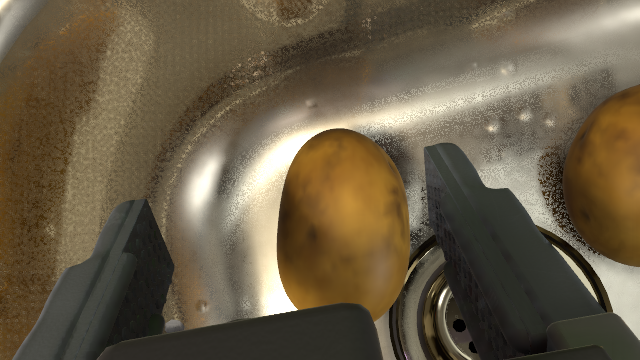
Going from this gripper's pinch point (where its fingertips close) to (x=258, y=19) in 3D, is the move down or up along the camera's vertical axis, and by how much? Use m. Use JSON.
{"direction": "up", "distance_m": 0.071}

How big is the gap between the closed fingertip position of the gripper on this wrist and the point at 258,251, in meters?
0.10

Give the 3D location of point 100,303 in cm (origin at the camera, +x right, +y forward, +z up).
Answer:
(-4.9, 11.3, -2.8)

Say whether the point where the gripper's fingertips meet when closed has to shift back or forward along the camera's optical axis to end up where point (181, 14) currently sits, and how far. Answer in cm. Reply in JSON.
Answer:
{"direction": "forward", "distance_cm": 2.0}

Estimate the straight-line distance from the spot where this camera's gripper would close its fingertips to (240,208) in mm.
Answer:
103

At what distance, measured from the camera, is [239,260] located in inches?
9.92

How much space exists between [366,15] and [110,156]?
0.12m

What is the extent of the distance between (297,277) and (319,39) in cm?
10.1

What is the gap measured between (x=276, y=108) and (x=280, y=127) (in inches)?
0.40

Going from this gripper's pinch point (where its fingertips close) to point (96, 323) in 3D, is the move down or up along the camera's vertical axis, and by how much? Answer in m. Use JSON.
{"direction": "down", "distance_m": 0.022}

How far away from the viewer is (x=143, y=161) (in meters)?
0.22

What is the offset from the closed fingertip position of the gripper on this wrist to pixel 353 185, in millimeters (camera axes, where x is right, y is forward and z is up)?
(22, 41, 7)

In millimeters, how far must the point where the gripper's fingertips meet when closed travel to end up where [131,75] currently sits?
85

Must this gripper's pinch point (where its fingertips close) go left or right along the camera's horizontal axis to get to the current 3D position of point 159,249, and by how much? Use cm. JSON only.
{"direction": "left", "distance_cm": 4.1}

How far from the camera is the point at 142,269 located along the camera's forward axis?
13.8 centimetres

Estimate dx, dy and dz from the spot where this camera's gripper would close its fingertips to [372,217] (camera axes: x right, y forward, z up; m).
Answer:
(0.029, 0.038, -0.005)

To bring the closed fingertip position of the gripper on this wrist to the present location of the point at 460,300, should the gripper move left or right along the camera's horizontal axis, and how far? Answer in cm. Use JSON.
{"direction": "right", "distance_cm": 4.4}

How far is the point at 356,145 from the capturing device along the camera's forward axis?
8.18 inches

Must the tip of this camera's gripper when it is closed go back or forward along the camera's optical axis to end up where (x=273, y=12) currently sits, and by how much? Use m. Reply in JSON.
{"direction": "forward", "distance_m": 0.033}

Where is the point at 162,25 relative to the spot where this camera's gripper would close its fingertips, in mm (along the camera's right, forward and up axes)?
(-48, 21, 65)
